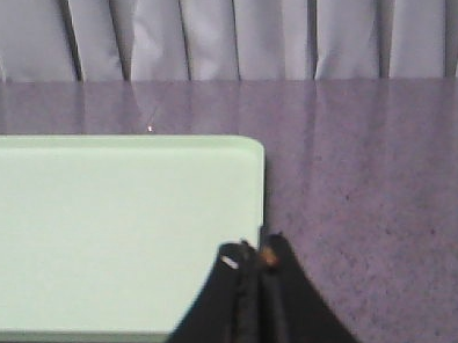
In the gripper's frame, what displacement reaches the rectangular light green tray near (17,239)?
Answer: left: 15.2 cm, then down: 12.8 cm, then forward: 22.6 cm
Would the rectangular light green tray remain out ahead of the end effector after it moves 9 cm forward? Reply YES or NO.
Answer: YES
